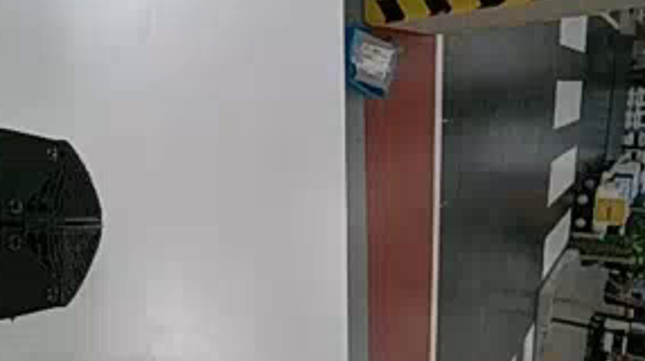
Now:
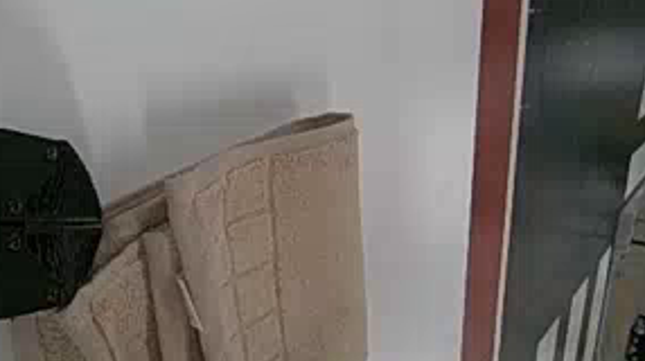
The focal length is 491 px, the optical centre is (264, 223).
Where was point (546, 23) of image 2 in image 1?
[460, 122]
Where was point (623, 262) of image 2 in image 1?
[546, 339]
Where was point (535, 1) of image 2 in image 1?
[447, 105]
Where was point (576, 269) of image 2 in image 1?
[504, 345]
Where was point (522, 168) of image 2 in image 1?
[445, 259]
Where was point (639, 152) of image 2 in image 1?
[551, 234]
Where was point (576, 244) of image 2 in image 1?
[501, 325]
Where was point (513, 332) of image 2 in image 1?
out of view
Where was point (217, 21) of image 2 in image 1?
[56, 345]
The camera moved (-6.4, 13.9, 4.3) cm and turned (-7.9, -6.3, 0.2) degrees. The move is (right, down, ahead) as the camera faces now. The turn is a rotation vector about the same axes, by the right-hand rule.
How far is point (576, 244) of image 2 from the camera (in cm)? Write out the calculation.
Match in image 1: (501, 325)
Lens distortion: small
With the camera's turn undone = (501, 325) rotated by (7.9, 6.3, -0.2) degrees = (566, 259)
Shift in y = 259 − 244 = 15 px
Pixels from centre = 259 − 223 = 36 px
Depth = (focal length × move down − pixels from centre × move ahead) / shift = (491 × 13.9 − 36 × 4.3) / 15 = (6824.9 − 154.8) / 15 = 6670.1 / 15 = 444.7 cm
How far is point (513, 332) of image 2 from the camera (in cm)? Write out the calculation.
Match in image 1: out of view, so can't triangulate
Depth ≈ 355.3 cm
